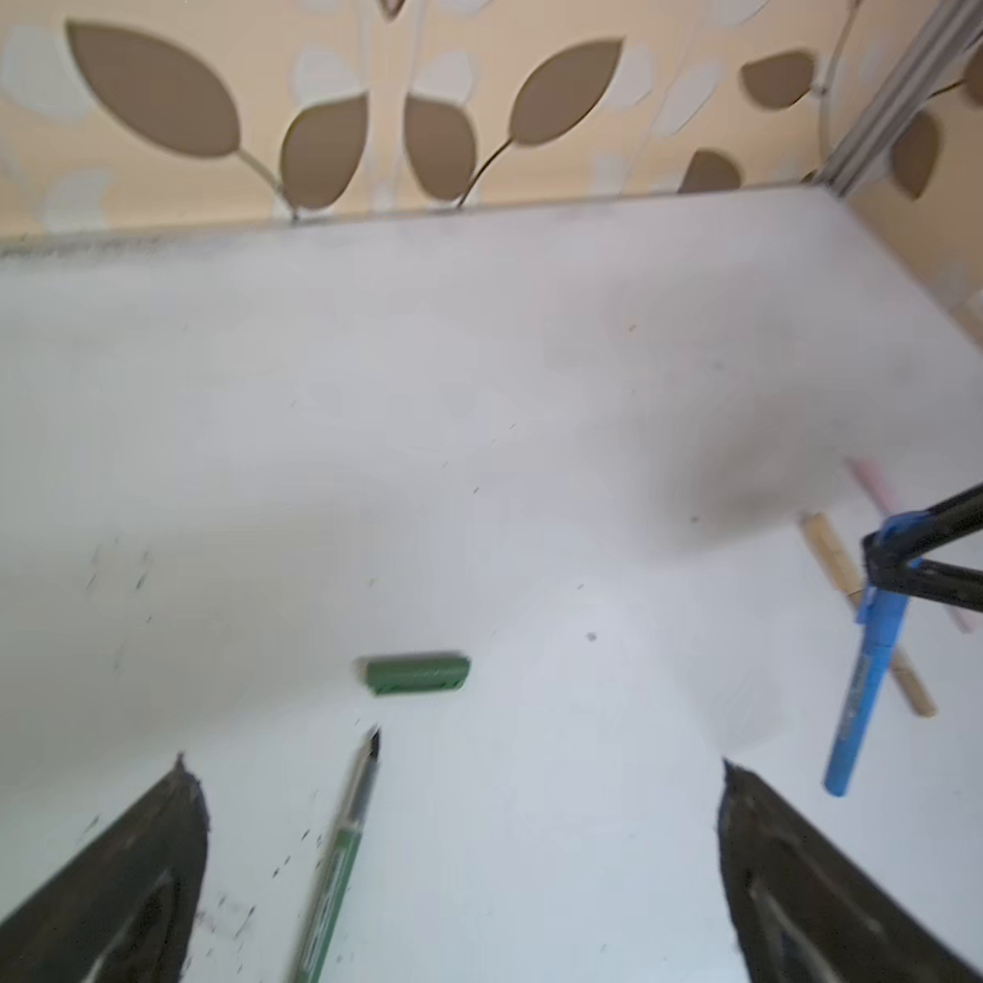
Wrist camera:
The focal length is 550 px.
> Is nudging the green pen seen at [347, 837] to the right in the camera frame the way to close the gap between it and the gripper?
yes
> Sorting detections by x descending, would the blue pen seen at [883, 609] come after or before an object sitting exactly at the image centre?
before
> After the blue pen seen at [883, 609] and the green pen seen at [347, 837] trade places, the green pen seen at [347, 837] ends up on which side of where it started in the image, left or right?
right
